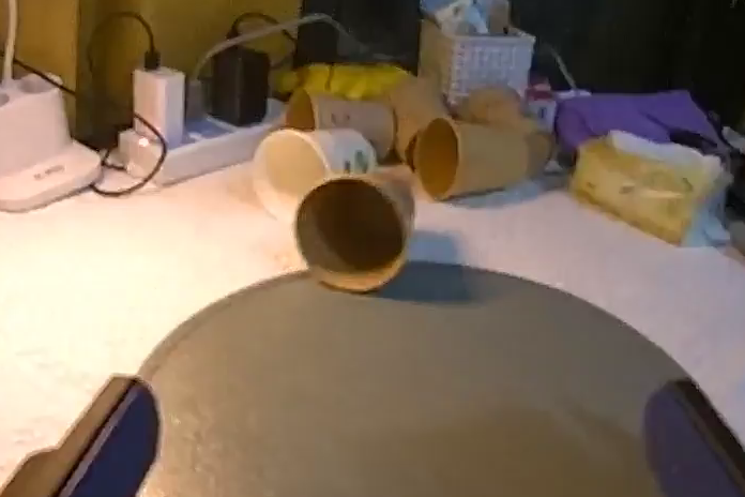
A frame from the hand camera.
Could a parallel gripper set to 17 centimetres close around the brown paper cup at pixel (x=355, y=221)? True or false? true
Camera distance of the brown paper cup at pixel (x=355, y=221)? I'd say 42.6 centimetres.
